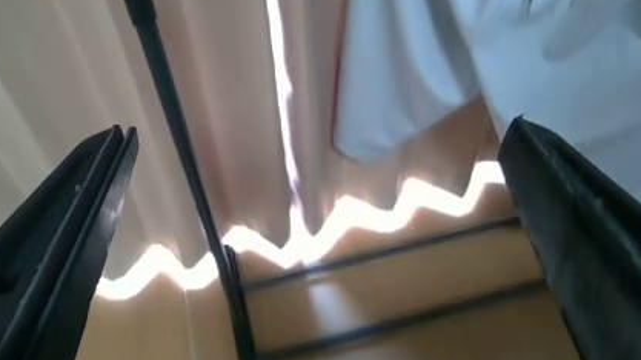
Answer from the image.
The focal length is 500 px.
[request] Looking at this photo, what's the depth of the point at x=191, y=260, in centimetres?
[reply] That's 111.8cm.
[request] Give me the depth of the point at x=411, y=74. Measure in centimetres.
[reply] It's roughly 79.0cm from the lens.
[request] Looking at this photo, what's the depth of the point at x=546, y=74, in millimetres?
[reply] 671mm, roughly.
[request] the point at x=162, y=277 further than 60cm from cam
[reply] Yes.
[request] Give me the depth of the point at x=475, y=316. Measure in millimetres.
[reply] 1127mm from the camera.
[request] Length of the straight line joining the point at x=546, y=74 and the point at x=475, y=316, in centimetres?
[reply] 62.7cm
